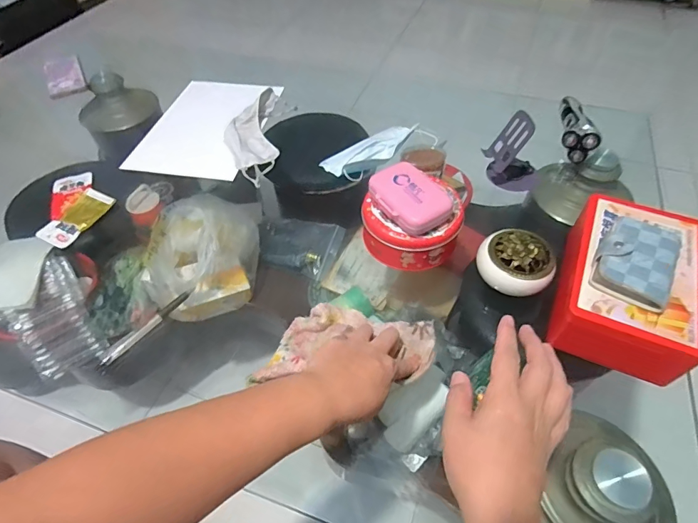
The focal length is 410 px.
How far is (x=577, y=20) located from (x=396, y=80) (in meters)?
1.297

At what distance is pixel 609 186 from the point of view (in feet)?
2.305

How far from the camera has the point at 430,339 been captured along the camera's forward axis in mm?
466

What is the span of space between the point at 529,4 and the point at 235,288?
2.391 meters

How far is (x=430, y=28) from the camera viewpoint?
2488 millimetres

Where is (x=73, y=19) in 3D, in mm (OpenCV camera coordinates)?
(-1488, -1305, 2214)

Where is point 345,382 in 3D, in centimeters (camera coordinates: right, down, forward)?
(-0.3, 10.6, 35.7)

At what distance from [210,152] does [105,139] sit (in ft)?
1.161

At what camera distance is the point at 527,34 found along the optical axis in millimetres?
2269

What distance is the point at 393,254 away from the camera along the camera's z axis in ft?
1.787

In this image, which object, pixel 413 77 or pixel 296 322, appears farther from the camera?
pixel 413 77

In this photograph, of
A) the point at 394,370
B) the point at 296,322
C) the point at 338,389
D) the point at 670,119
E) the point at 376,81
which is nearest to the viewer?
the point at 338,389

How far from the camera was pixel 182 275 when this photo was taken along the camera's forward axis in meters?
0.711

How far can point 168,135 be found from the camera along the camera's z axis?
781mm

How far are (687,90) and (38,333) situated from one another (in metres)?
2.765

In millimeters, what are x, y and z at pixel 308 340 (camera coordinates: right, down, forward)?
(-47, 93, 478)

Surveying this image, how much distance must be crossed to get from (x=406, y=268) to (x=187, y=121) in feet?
1.792

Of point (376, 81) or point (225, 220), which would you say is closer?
point (225, 220)

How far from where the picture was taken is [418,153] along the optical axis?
0.590m

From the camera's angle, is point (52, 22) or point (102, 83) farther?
point (52, 22)

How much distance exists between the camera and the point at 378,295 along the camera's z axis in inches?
28.88

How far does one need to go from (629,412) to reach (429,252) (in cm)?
77.1

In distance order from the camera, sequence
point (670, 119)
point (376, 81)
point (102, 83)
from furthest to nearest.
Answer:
point (670, 119) → point (376, 81) → point (102, 83)
